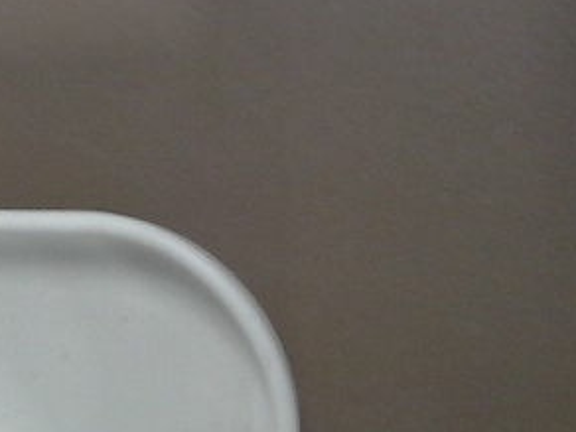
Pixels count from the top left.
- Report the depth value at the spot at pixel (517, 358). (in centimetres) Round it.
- about 20 cm
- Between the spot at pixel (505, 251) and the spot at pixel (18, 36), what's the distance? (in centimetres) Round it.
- about 12 cm
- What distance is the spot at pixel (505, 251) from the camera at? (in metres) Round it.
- about 0.20 m
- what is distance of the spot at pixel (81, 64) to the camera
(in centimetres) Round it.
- about 21 cm
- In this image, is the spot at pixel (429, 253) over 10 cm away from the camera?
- yes
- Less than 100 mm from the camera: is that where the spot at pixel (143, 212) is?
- no
